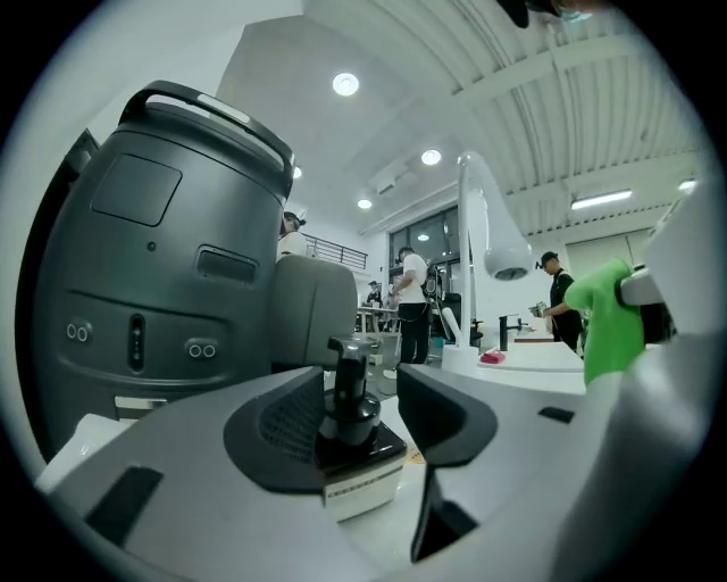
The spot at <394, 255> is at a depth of 6.58m.
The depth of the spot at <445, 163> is 3.87m.
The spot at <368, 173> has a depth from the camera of 4.60m.
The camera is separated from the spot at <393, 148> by 3.72m.
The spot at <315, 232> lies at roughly 5.85m from the camera.
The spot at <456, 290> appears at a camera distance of 4.83m.
